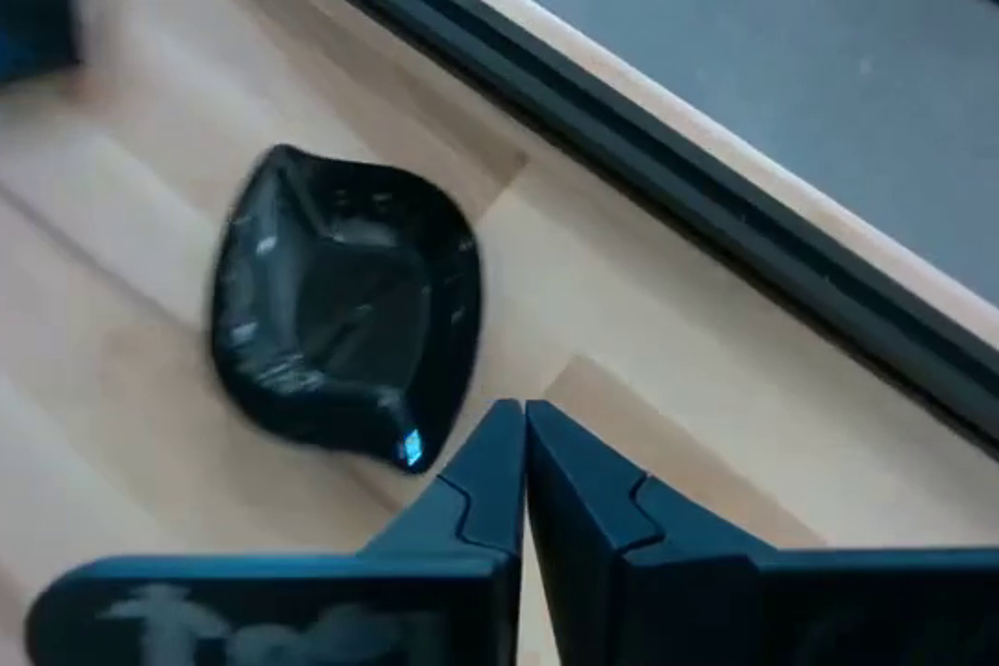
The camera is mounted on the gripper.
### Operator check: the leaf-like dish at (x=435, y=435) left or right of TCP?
Left

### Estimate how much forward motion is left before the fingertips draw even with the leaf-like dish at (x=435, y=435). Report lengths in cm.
5.6 cm

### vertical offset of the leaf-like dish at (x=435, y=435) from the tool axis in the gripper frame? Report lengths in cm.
Down: 3.4 cm

